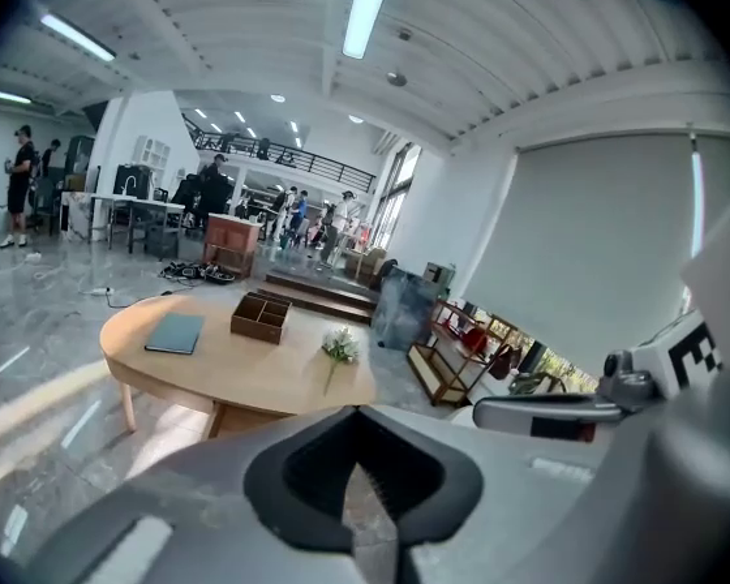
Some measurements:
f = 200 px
* **nearest pick (the table at pixel <235, 359>, the spot at pixel <248, 300>):** The table at pixel <235, 359>
* **nearest pick (the spot at pixel <295, 244>, the spot at pixel <454, 249>):** The spot at pixel <454, 249>
* **nearest pick (the spot at pixel <464, 206>, the spot at pixel <372, 253>):** The spot at pixel <464, 206>
